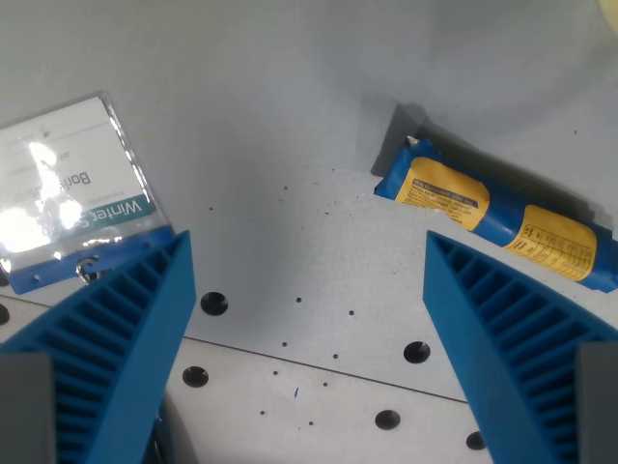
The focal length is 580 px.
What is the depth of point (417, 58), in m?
0.317
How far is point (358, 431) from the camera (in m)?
0.431
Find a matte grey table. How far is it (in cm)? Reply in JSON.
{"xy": [291, 145], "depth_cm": 33.7}
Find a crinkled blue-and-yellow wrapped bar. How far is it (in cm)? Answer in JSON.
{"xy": [497, 217], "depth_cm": 32.2}
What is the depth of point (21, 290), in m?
0.376
